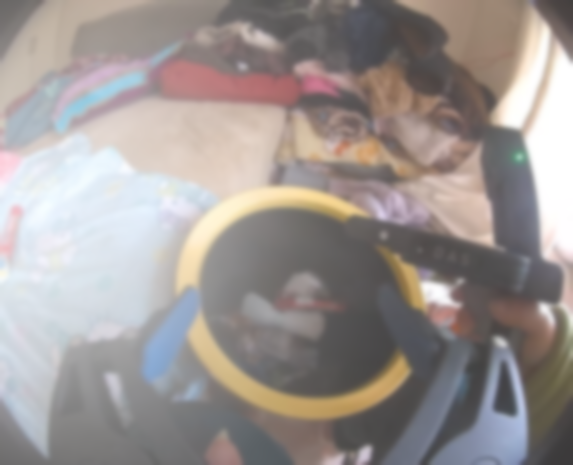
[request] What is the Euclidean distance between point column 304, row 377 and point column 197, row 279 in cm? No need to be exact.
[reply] 24
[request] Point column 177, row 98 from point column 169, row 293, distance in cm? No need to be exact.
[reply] 68
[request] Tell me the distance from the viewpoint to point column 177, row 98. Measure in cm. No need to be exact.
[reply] 58
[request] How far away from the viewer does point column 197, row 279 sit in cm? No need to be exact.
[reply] 18
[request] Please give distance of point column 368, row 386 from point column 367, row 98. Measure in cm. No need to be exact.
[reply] 81
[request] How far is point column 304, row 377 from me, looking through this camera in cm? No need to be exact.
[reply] 28
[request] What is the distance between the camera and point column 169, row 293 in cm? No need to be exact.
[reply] 19
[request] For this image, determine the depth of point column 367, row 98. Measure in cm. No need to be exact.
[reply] 64
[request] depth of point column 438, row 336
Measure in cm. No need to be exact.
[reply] 6
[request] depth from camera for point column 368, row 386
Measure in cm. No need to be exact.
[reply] 14
